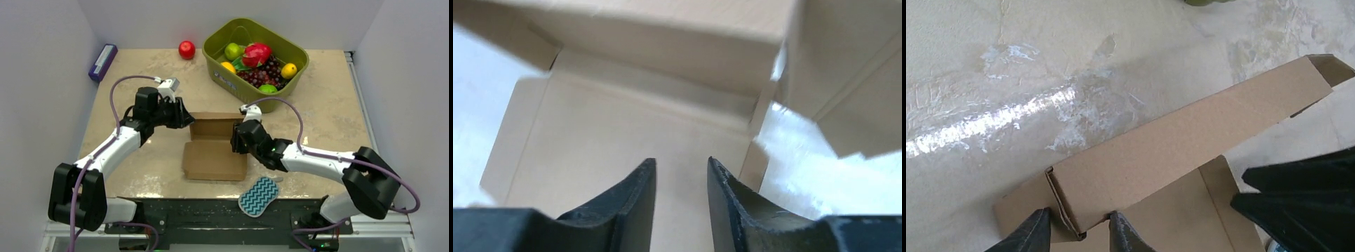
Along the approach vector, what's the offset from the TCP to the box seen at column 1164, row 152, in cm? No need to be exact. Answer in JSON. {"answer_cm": 3}
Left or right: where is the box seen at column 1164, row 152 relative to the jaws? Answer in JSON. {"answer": "right"}
